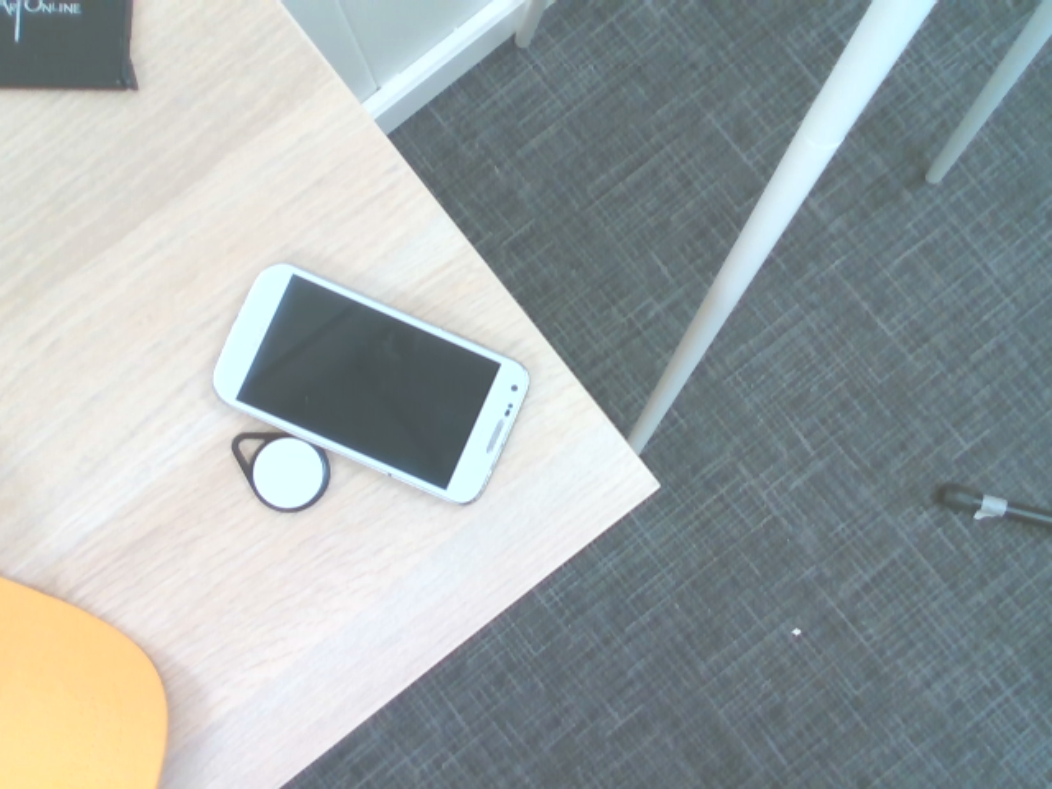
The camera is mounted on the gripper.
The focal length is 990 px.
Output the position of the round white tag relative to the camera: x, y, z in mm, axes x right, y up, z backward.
-100, -37, -422
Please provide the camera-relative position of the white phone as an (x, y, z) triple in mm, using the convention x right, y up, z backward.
-65, 1, -421
